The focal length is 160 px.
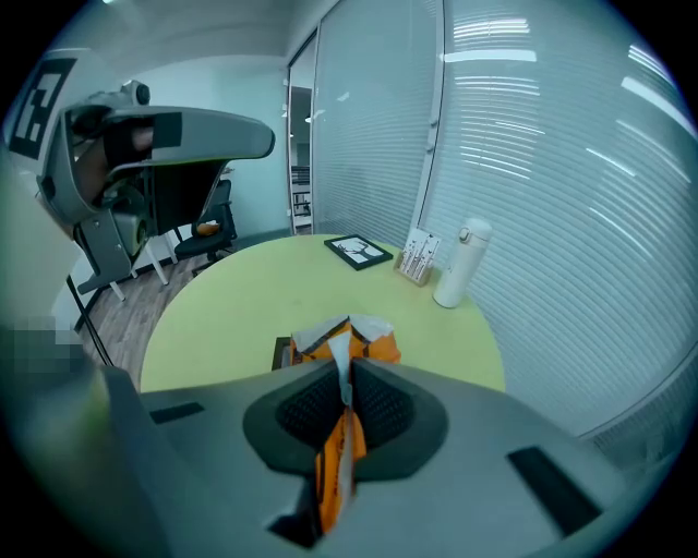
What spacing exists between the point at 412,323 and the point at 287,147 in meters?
2.17

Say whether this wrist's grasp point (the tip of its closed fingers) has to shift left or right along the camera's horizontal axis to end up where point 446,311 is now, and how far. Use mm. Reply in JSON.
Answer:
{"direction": "right", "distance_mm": 238}

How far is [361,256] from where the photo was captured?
51.8 cm

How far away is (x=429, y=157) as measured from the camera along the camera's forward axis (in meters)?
0.46

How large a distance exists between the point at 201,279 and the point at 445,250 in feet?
2.63

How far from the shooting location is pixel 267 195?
5.789 ft

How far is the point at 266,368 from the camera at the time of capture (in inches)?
8.82

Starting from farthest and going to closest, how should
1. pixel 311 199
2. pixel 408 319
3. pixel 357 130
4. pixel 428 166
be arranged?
pixel 311 199, pixel 357 130, pixel 428 166, pixel 408 319

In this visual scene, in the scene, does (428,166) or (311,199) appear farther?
(311,199)

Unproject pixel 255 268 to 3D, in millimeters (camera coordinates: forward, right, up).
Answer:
(436, -276, 23)

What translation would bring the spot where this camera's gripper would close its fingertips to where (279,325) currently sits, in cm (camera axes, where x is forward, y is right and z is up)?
(19.0, -13.1, -4.2)

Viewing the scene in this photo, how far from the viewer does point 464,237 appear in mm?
268

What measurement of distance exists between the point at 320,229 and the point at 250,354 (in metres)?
1.24

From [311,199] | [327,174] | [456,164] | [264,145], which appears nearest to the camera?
[264,145]

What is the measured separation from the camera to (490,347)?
273mm

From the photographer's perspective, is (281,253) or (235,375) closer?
(235,375)

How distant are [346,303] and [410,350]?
16.6 cm

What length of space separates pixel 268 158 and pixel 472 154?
1998 millimetres

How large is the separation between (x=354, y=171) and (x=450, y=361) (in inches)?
36.06

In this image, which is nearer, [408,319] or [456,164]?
[408,319]

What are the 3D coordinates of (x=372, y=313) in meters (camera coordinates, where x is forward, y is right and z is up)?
(0.344, 0.046, -0.079)

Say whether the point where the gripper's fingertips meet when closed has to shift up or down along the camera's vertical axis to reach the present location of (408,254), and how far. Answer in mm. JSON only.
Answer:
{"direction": "up", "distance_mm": 114}

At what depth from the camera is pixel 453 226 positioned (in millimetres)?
496

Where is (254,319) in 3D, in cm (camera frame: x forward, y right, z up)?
(29.7, -19.4, -8.8)

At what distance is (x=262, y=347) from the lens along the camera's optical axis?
0.831ft

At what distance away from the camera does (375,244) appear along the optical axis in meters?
0.59

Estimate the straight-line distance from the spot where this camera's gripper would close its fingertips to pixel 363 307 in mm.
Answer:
252
